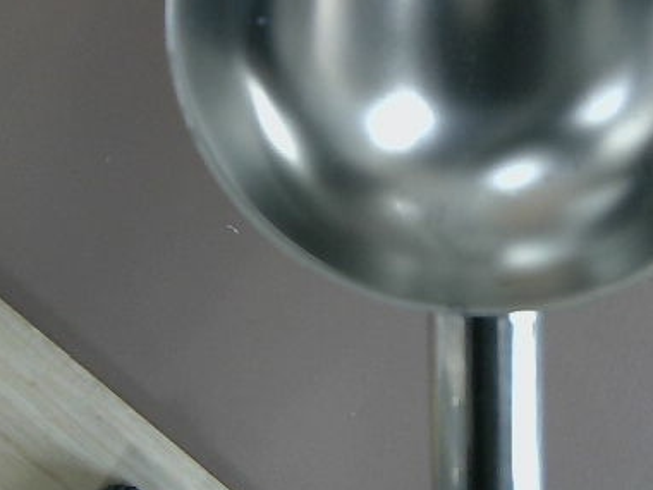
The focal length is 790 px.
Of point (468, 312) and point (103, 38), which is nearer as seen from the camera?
point (468, 312)

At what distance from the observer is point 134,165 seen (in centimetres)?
34.3

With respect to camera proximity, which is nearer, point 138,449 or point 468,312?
point 468,312

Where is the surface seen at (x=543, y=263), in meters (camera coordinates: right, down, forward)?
(0.031, 0.003, 0.112)

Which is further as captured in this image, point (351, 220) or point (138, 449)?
point (138, 449)

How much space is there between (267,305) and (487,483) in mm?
241

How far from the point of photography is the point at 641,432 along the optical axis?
34.1cm

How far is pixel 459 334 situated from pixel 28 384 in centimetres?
28.5

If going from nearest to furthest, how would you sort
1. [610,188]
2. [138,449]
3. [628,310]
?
[610,188], [628,310], [138,449]

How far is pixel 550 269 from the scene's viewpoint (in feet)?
0.367

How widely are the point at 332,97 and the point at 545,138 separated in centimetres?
3.2

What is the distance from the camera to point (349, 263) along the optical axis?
0.384 feet

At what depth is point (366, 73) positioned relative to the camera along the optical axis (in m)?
0.115

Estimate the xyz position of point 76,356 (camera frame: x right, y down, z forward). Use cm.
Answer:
(-10.8, 4.8, 36.7)

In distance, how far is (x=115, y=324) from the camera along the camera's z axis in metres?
0.361

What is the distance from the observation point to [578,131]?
0.370 feet

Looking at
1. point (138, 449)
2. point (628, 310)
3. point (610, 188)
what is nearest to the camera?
point (610, 188)

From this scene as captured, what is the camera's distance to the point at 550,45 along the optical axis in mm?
117

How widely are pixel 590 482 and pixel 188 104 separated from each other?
291 millimetres

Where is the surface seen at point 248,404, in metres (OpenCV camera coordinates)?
(-0.034, 0.070, 0.361)

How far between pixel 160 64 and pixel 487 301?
0.827ft

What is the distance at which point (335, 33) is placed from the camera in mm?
116
